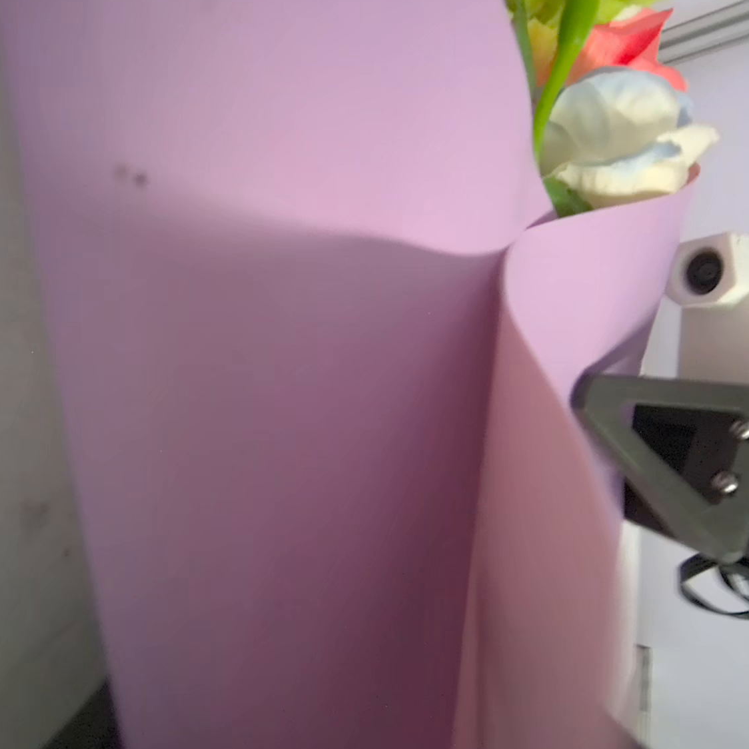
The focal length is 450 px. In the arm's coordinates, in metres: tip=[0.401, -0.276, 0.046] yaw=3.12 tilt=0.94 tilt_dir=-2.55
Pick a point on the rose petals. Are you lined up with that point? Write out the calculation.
Rose petals: at (614, 140)
Going straight down, the gripper lands at: (264, 575)
Error right in the picture ≈ 0.082 m
Error up in the picture ≈ 0.111 m
Picture right, in the arm's axes = (cos(yaw), sin(yaw)) = (cos(3.12), sin(3.12)) = (-1.000, 0.022)
Picture up, in the arm's axes = (-sin(yaw), cos(yaw)) = (-0.022, -1.000)
Move = error right * picture right + error up * picture up = 0.082 * (-1.000, 0.022) + 0.111 * (-0.022, -1.000) = (-0.084, -0.109) m
New position = tip + move = (0.401, -0.276) + (-0.084, -0.109) = (0.317, -0.385) m
Length of the move = sqrt((-0.084)^2 + (-0.109)^2) = 0.138 m
Lined up (within 0.02 m)? 0.138 >= 0.02, so no
